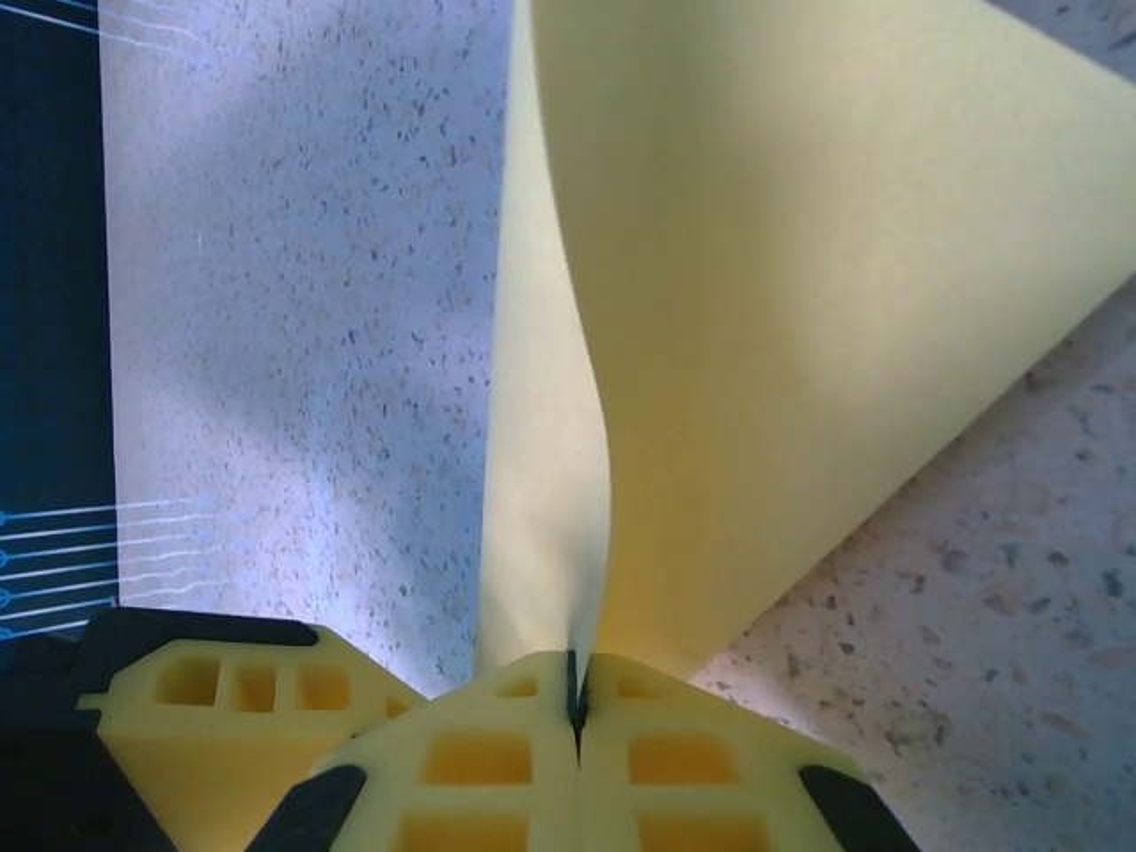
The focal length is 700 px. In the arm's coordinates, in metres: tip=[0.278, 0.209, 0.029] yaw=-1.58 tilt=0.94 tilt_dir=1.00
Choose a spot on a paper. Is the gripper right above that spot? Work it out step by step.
Paper: pixel (803, 222)
Going straight down, the gripper lands at: (667, 661)
Error right in the picture ≈ 0.024 m
Error up in the picture ≈ 0.059 m
Picture right, in the arm's axes = (cos(yaw), sin(yaw)) = (cos(-1.58), sin(-1.58)) = (-0.009, -1.000)
Picture up, in the arm's axes = (-sin(yaw), cos(yaw)) = (1.000, -0.009)
Move = error right × picture right + error up × picture up = 0.024 × (-0.009, -1.000) + 0.059 × (1.000, -0.009) = (0.059, -0.025) m
Goal = tip + move = (0.278, 0.209) + (0.059, -0.025) = (0.337, 0.184) m
Distance to move = √(0.059² + (-0.025)²) = 0.064 m
Lined up (within 0.02 m)? 0.064 ≥ 0.02, so no
